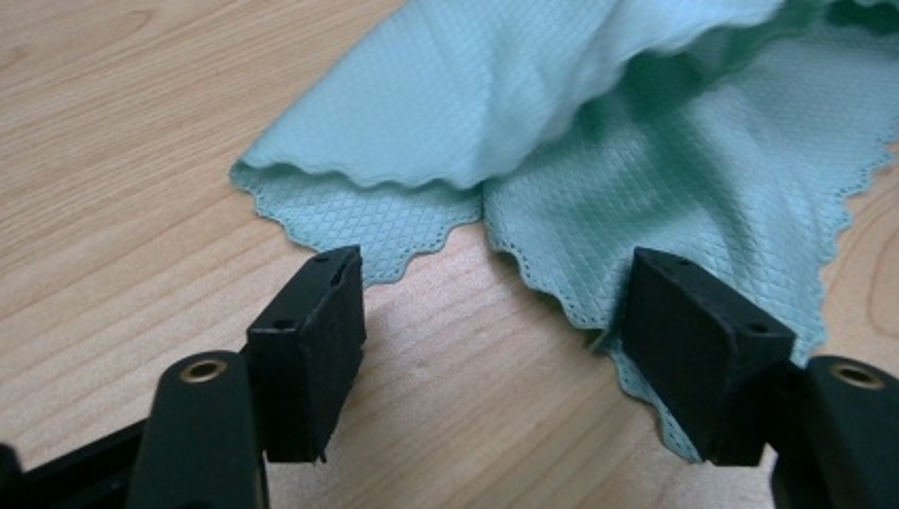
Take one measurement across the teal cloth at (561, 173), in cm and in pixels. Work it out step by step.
True span ~ 17.3 cm
Edge pixels: (236, 164), (868, 183)
Span in pixels = sqrt((868 - 236)**2 + (183 - 164)**2) = 632 px
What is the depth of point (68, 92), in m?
0.149
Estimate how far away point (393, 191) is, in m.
0.112
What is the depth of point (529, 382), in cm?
10.2
